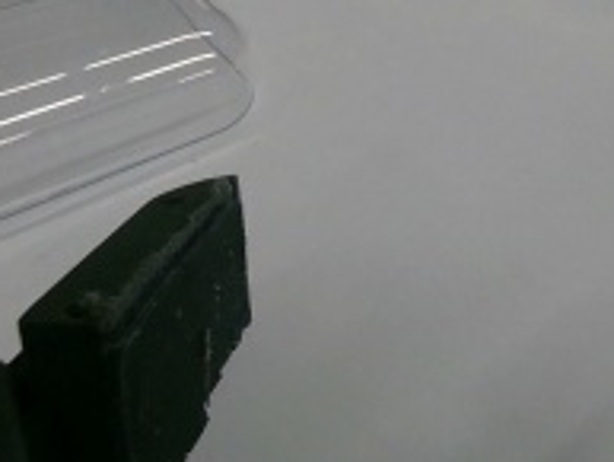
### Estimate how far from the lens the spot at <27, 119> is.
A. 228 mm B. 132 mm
A.

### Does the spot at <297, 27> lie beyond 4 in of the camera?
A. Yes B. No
A.

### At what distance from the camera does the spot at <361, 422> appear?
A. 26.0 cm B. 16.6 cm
B.

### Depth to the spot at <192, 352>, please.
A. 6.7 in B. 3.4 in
B.

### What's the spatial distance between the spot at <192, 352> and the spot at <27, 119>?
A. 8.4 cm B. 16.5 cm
B.

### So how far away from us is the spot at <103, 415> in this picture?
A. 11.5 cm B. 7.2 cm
B.

